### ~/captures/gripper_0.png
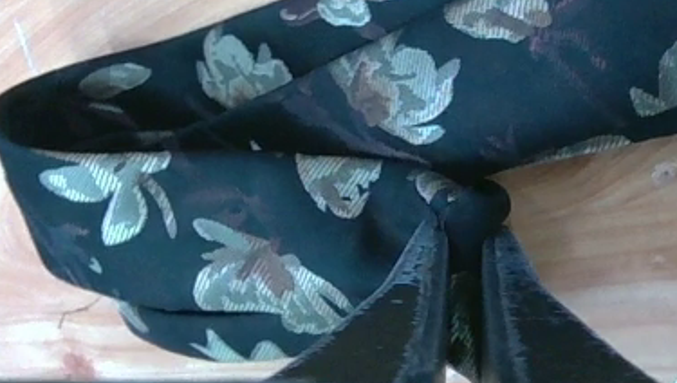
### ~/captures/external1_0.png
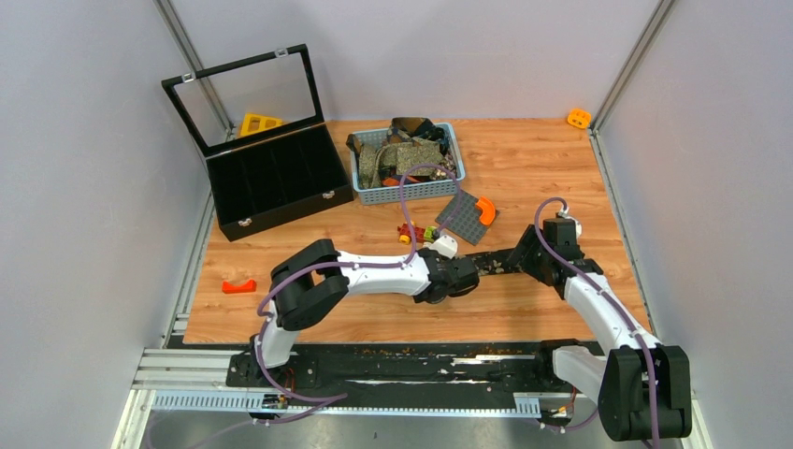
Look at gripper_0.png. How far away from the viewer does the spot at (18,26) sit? 23.6 cm
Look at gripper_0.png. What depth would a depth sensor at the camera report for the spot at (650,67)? 11.7 cm
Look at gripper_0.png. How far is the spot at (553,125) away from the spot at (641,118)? 1.5 cm
